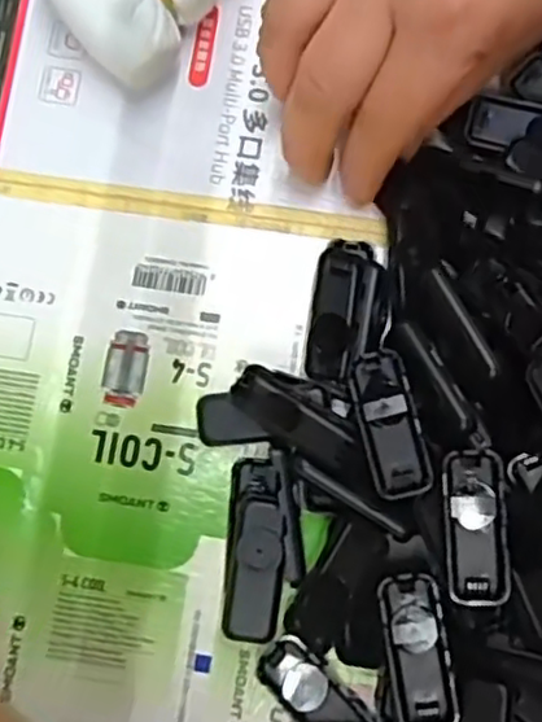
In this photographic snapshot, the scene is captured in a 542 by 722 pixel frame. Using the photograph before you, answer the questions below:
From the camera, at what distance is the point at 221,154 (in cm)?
28.8

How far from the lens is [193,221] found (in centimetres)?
28.5

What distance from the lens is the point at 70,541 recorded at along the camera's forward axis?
0.274 m

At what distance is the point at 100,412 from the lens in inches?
10.96

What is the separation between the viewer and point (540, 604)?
0.244 m

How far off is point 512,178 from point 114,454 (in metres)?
0.164

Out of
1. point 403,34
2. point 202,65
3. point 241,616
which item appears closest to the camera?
point 403,34

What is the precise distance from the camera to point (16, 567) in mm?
273

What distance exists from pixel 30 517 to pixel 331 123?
166 mm

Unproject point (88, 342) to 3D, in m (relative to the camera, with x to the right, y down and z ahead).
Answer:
(-0.065, -0.007, 0.282)

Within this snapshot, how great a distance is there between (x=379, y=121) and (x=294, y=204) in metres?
0.056

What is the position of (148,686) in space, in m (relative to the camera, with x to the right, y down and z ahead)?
(-0.040, 0.107, 0.267)

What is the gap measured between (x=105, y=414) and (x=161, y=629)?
0.245 ft

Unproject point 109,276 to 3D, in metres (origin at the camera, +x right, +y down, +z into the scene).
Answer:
(-0.058, -0.031, 0.284)

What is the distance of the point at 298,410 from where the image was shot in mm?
262

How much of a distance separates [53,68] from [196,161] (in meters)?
0.066

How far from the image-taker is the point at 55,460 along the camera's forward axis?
0.907 ft

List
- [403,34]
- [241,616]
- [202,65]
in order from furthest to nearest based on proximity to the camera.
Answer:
[202,65], [241,616], [403,34]

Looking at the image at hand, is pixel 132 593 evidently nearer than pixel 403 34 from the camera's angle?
No

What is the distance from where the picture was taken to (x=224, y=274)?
28.3 centimetres

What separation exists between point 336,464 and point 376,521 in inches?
0.87

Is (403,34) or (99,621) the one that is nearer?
(403,34)
